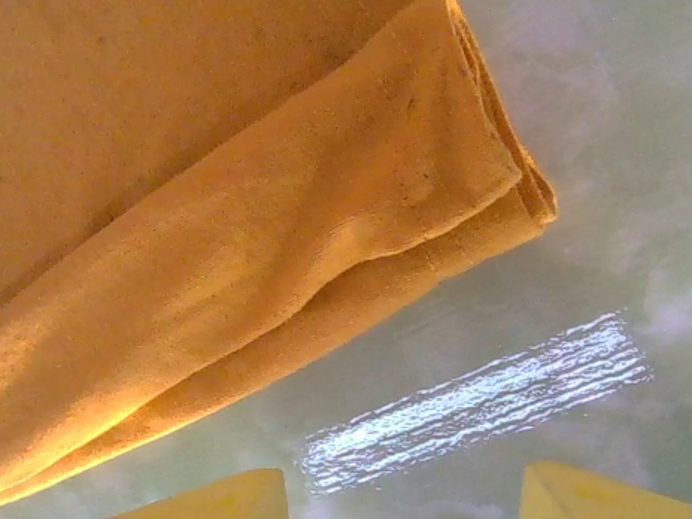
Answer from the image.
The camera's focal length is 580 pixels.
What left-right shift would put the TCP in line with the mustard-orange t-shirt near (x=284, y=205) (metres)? left by 0.026
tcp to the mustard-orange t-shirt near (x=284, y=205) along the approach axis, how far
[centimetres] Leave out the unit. 5.3
